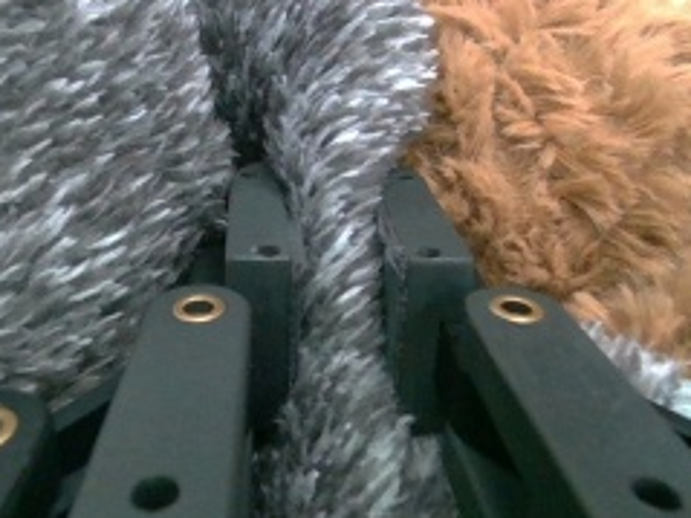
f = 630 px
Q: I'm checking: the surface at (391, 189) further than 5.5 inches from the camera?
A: No
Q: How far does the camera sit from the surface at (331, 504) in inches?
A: 3.3 inches
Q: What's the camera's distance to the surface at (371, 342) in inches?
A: 3.6 inches
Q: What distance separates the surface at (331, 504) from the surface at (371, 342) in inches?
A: 0.9 inches
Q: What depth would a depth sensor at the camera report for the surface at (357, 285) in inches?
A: 3.7 inches
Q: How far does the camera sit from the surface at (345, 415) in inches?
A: 3.4 inches
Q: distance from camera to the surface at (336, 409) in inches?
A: 3.4 inches
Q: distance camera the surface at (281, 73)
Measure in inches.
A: 4.0 inches
